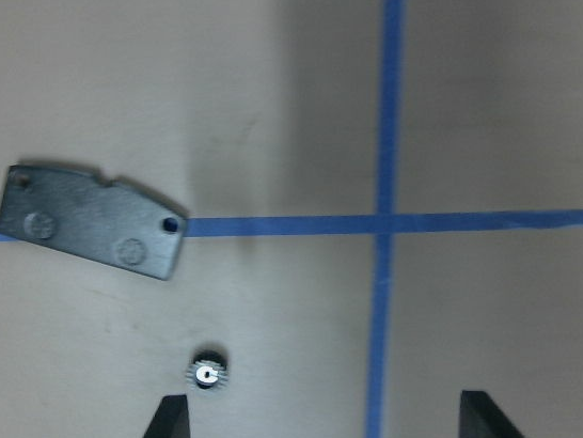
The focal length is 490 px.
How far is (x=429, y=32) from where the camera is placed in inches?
9.70

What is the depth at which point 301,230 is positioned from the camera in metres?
0.265

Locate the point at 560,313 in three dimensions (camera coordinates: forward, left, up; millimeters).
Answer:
(284, -154, -54)

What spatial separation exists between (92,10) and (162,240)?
0.116 meters

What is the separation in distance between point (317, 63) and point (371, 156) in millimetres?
54

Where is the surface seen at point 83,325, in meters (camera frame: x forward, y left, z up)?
(0.269, 0.114, -0.058)

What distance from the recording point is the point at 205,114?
24.9 cm

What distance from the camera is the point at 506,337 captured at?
285mm

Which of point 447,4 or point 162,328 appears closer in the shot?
point 447,4

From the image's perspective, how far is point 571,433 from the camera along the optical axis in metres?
0.301

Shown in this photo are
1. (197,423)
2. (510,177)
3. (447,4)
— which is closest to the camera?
(447,4)

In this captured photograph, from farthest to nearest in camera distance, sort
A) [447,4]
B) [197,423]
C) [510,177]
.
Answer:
[197,423] → [510,177] → [447,4]

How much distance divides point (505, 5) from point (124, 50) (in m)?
0.188

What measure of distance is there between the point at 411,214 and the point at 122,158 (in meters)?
0.154

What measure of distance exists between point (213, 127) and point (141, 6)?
65 mm

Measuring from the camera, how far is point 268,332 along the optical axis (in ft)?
0.905

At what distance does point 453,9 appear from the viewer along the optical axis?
245 mm

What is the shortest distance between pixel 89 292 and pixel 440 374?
20.4cm

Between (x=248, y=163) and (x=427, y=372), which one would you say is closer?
(x=248, y=163)

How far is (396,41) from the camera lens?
0.809 feet

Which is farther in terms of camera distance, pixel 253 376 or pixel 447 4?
pixel 253 376

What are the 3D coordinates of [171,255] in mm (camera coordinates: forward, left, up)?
(258, 63, -19)

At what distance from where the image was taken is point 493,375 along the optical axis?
290 millimetres
